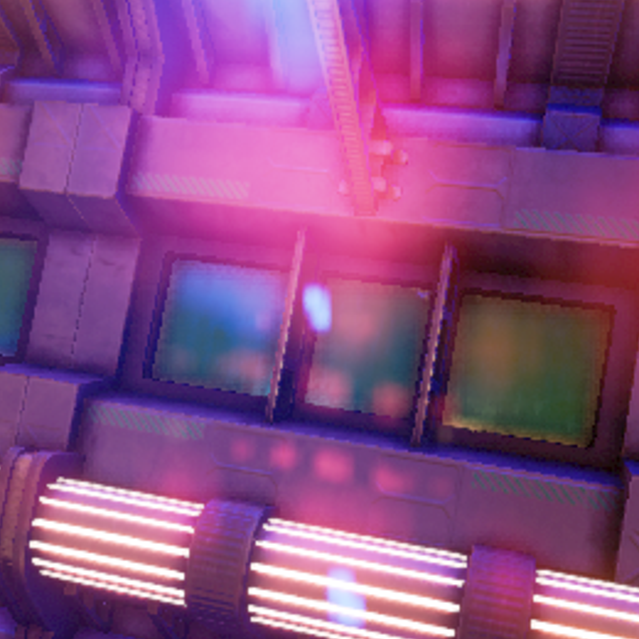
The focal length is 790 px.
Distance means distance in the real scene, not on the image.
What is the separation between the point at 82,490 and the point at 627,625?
12.5 ft

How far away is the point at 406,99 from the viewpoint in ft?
22.2

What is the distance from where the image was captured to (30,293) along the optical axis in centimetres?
720

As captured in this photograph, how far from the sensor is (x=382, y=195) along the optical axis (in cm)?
605

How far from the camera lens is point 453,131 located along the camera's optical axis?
6.44 meters

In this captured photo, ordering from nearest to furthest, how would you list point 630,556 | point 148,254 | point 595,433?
point 630,556 → point 595,433 → point 148,254

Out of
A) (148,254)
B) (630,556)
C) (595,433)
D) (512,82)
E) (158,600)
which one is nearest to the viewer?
(630,556)

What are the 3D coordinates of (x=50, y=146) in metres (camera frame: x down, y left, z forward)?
(-1.35, 2.18, 6.69)

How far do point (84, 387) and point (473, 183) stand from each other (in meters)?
3.38

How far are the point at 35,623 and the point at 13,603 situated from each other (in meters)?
0.31

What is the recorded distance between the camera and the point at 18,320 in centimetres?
737

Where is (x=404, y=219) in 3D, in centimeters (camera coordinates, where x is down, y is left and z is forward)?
(-70, -64, 605)

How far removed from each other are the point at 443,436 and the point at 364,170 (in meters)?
2.11

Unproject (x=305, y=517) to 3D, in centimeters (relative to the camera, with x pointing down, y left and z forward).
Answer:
(149, 10, 568)

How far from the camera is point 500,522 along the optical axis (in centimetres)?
539

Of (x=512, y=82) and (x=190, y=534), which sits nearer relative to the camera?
(x=190, y=534)

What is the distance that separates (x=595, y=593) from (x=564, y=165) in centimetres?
303

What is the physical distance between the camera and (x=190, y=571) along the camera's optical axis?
512cm

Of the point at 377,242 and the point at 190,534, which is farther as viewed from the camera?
the point at 377,242

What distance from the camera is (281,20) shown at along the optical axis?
6659 mm

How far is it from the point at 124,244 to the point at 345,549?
11.2 feet

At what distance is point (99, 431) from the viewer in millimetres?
6181

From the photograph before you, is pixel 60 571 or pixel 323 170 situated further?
pixel 323 170
